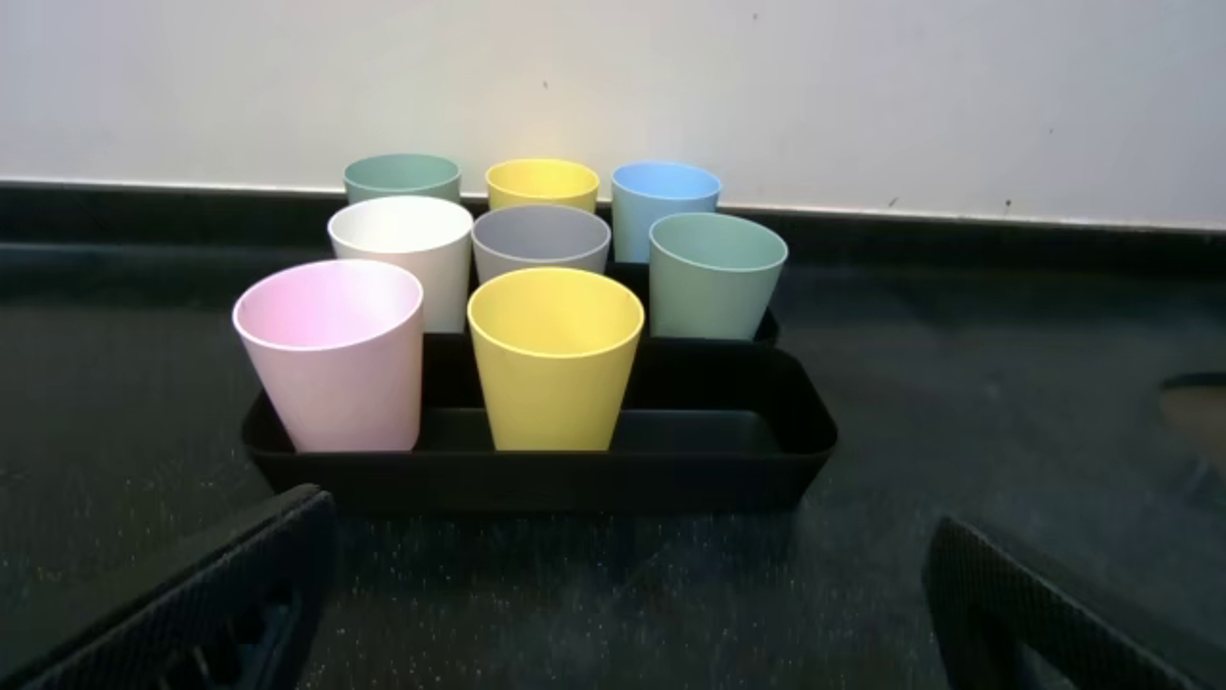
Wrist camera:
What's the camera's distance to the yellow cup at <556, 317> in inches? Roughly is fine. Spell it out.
twelve inches
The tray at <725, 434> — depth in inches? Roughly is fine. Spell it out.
thirteen inches
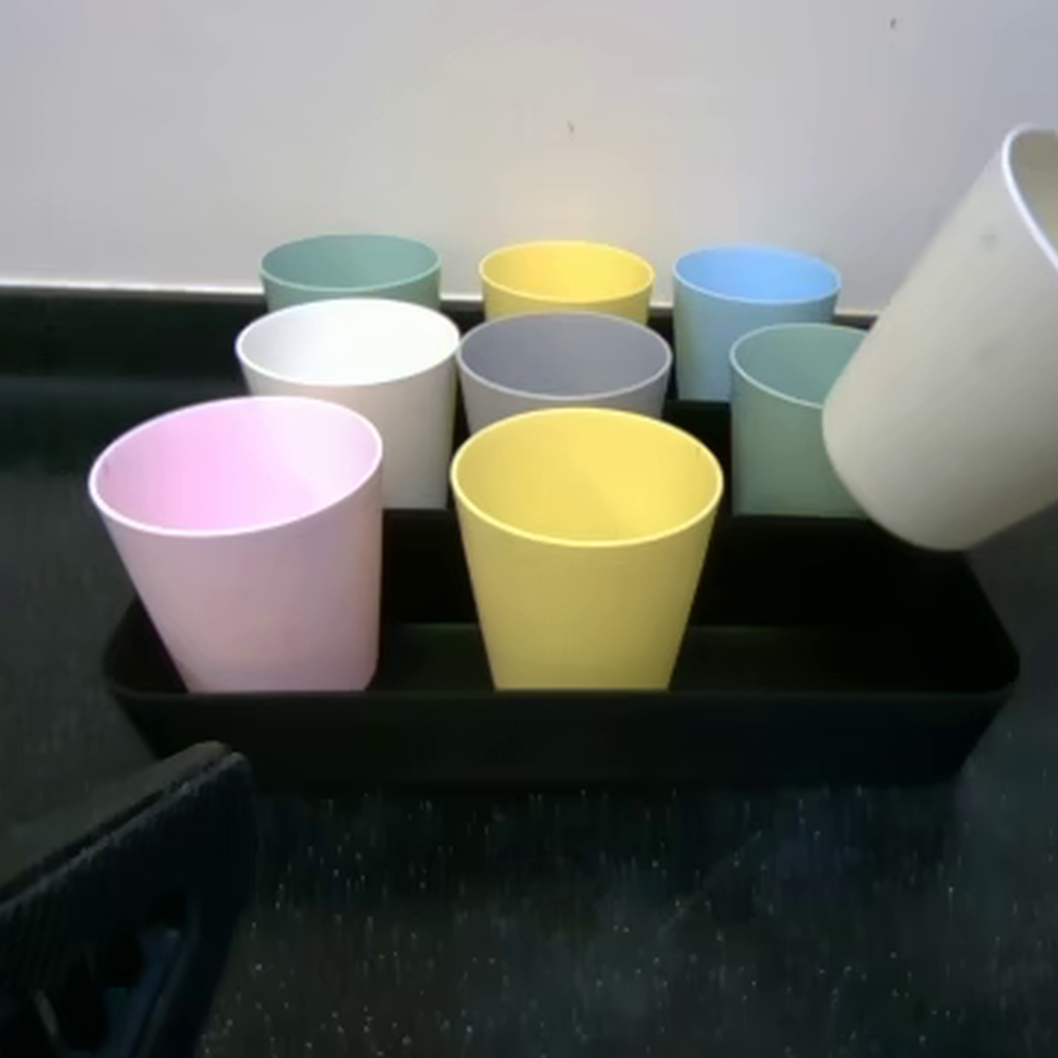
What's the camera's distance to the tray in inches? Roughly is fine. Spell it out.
thirteen inches
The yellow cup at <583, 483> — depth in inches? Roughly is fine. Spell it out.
twelve inches
